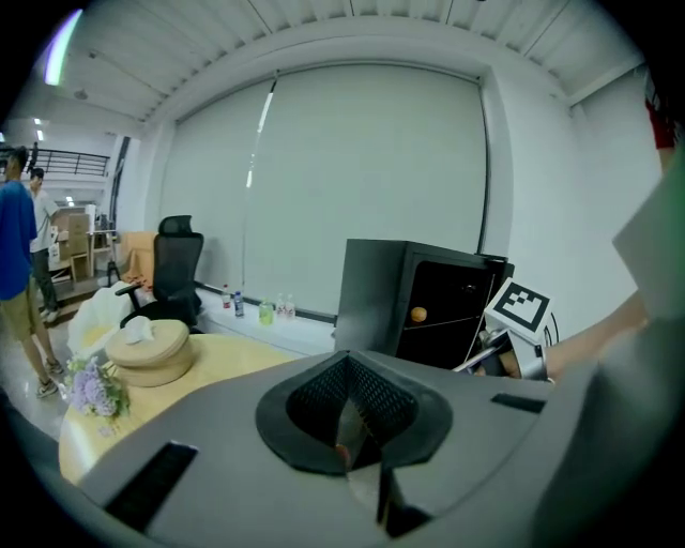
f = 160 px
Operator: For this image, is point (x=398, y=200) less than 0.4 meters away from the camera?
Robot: No.
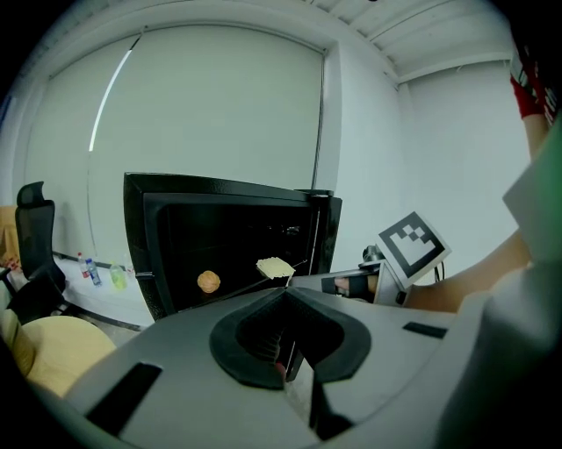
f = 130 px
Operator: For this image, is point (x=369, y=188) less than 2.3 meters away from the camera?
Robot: Yes.
